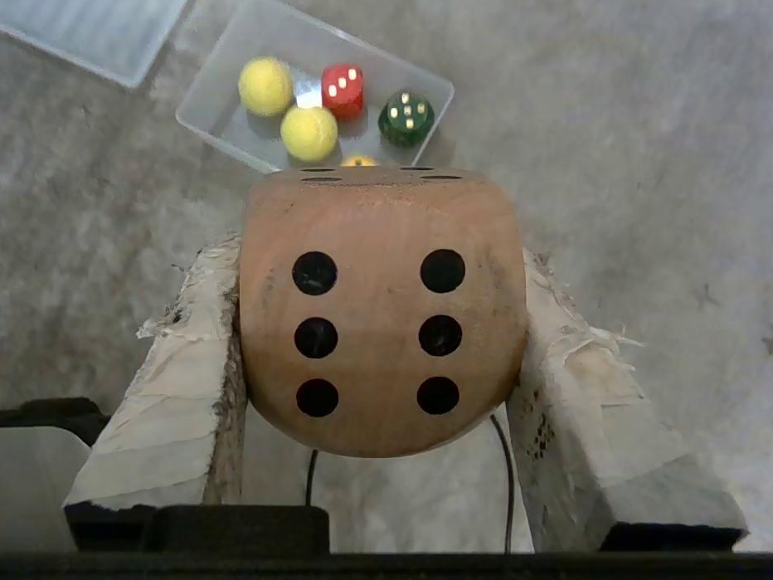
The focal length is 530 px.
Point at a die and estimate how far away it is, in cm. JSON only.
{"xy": [343, 76], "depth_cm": 60.7}
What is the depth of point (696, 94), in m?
0.632
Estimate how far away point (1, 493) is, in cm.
38.7
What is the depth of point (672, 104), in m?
0.633
